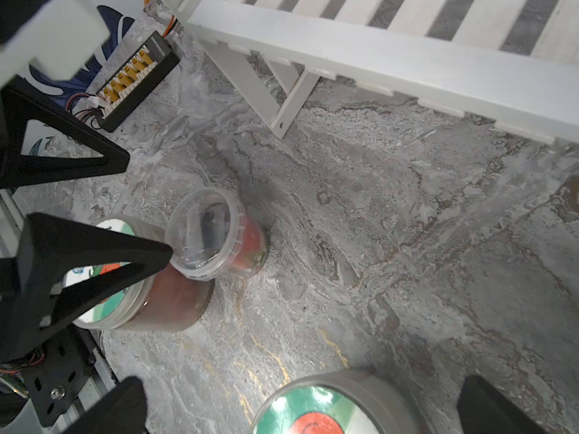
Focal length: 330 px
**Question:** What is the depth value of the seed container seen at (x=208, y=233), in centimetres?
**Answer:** 25.7

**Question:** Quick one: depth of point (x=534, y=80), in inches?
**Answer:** 4.2

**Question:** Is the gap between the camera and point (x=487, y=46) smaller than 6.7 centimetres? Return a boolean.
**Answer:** false

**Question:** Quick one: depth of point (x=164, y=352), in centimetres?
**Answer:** 31.5

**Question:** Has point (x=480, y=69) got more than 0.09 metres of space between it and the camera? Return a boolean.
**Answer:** true

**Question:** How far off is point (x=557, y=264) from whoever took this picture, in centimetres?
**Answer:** 20.5

